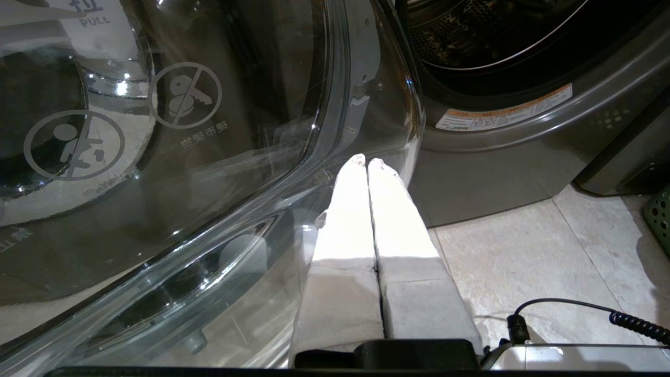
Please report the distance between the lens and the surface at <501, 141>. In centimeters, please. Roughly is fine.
60 centimeters, roughly.
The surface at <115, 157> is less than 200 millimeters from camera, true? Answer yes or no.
no
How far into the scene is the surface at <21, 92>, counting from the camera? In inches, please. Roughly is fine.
I'd estimate 14 inches.
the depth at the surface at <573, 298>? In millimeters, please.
735 millimeters, roughly.
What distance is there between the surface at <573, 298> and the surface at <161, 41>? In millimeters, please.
Somewhere around 888 millimeters.
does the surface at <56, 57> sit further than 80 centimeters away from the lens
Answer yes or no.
no
